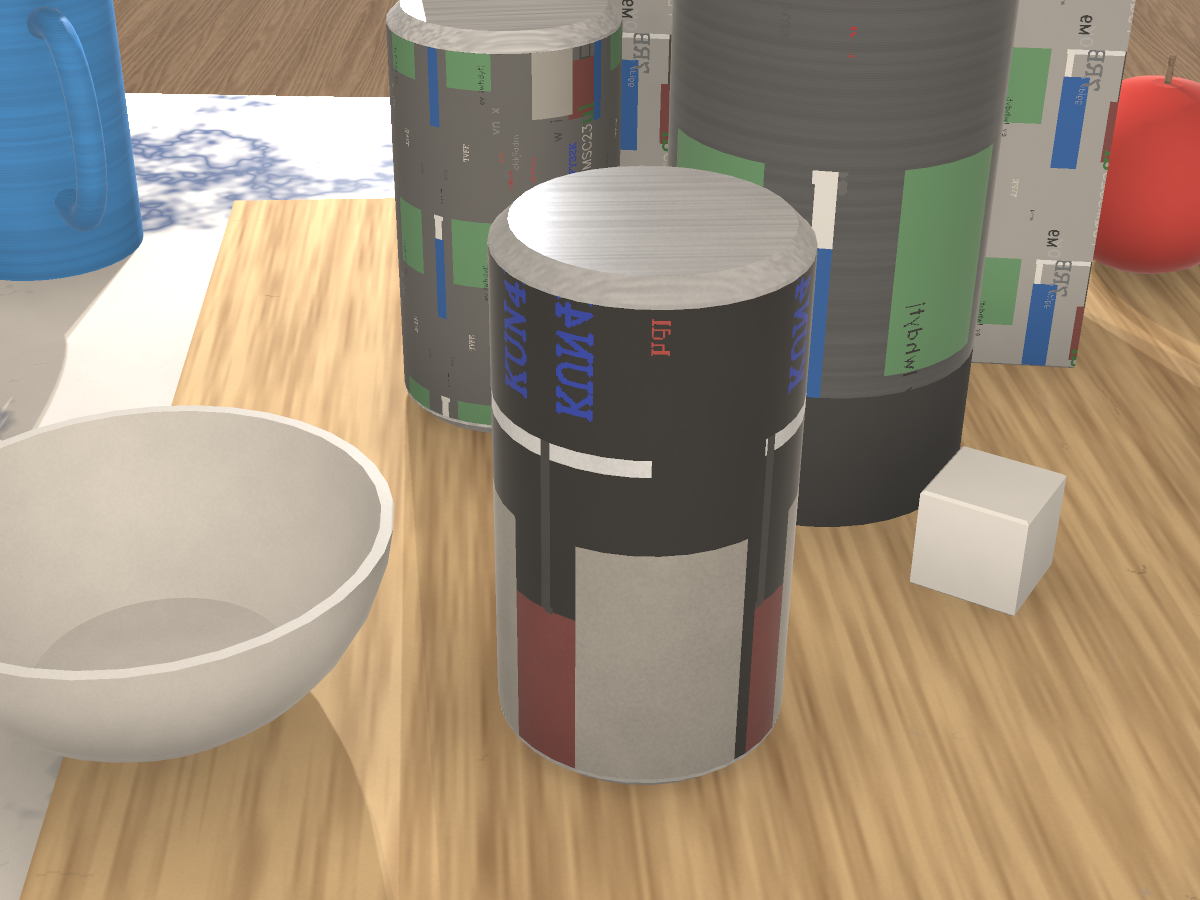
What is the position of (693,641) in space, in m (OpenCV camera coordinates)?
(0.019, 0.040, 0.356)

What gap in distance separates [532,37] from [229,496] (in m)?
0.144

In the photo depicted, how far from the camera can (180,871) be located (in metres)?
0.354

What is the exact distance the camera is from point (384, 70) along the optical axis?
3.014 meters

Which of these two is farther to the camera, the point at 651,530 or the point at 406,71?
the point at 406,71

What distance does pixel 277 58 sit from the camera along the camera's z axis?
10.067 feet

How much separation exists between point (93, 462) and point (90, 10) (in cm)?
22.4

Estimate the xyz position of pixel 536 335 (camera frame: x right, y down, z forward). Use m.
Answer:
(-0.012, -0.022, 0.330)

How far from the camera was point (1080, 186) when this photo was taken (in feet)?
1.725

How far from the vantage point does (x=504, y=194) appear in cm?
47.3

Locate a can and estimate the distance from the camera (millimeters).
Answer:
[646,464], 333 millimeters

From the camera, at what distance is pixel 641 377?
324mm

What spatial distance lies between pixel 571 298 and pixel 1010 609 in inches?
6.77

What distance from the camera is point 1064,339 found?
0.551m

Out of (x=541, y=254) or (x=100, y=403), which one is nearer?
(x=541, y=254)

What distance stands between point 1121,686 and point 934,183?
0.131m

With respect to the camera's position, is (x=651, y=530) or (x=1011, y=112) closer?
(x=651, y=530)

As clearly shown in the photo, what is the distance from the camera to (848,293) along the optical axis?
437 millimetres

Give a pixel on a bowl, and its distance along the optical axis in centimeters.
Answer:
(178, 576), 43.2 centimeters
